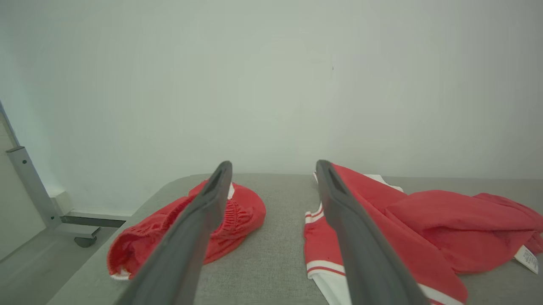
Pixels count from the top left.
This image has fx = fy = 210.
(1) What's the distance between the spot at column 62, row 89 and the spot at column 71, row 146?
(A) 9 centimeters
(B) 20 centimeters
Solution: (B)
(2) If I'm looking through this camera, how far away is the spot at column 62, row 89?
(A) 28 centimeters
(B) 62 centimeters
Solution: (B)
(3) Looking at this photo, what's the depth of the spot at column 71, row 146?
(A) 109 centimeters
(B) 172 centimeters
(C) 69 centimeters
Solution: (C)
(4) Measure how far the spot at column 266, row 98 and the spot at column 275, row 32 are from each other.
(A) 9 centimeters
(B) 17 centimeters
Solution: (B)
(5) What's the depth to the spot at column 266, row 98?
(A) 28 centimeters
(B) 60 centimeters
Solution: (B)
(6) distance camera the spot at column 275, row 32
(A) 54 centimeters
(B) 30 centimeters
Solution: (A)
